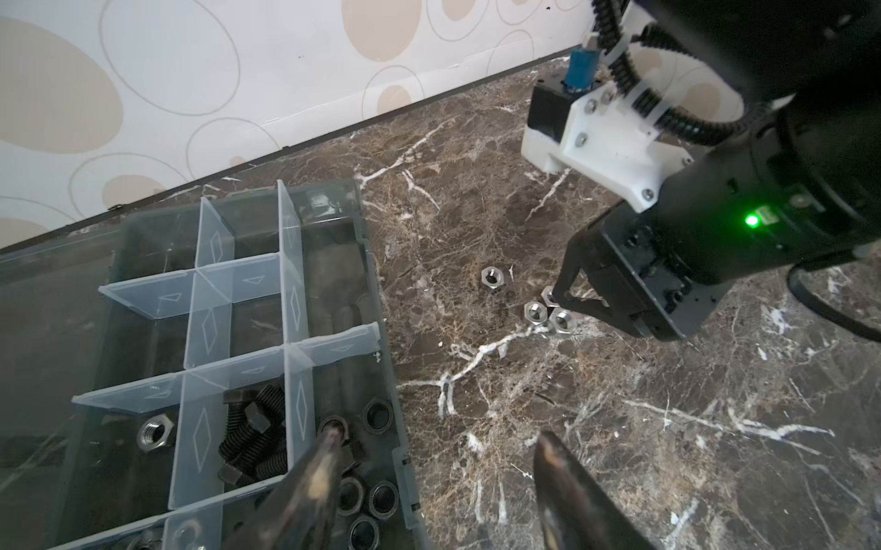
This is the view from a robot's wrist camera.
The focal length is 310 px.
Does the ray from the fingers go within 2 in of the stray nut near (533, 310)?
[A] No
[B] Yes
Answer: A
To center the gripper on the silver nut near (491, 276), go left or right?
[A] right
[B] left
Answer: A
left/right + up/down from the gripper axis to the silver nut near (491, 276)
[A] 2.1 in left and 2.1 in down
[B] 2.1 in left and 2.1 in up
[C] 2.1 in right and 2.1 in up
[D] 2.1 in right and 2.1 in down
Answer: D
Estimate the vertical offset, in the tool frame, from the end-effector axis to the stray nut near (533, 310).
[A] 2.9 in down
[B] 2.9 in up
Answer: A
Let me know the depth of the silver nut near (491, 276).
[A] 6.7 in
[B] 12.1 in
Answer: B
